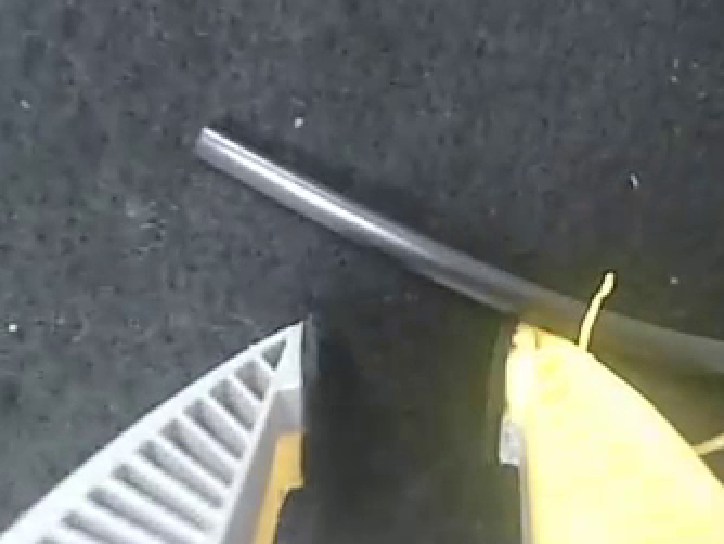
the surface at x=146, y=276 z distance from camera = 12.1 cm
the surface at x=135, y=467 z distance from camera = 9.8 cm
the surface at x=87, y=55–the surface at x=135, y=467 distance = 4.9 cm
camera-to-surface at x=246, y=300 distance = 12.1 cm
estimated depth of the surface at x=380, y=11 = 11.3 cm
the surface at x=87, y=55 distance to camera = 11.6 cm
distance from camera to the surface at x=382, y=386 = 12.2 cm
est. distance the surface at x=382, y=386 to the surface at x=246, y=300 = 2.0 cm
